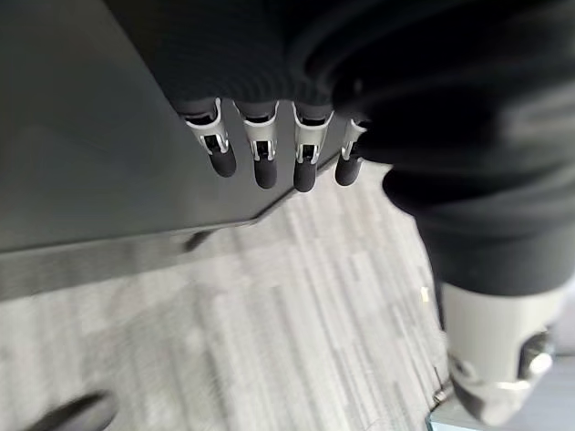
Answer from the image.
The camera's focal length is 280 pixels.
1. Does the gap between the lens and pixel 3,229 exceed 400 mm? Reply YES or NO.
NO
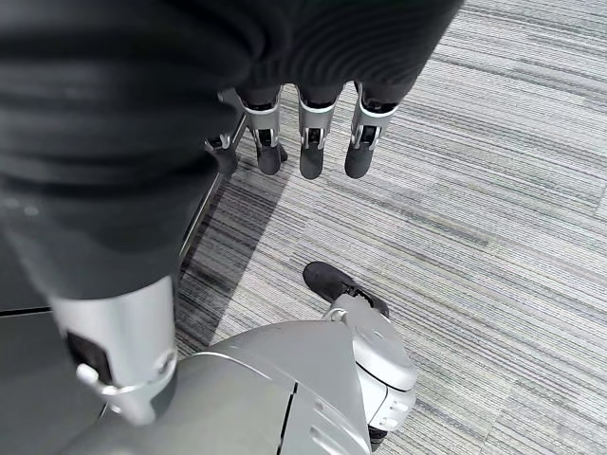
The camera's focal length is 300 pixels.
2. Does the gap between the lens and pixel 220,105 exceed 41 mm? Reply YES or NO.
YES
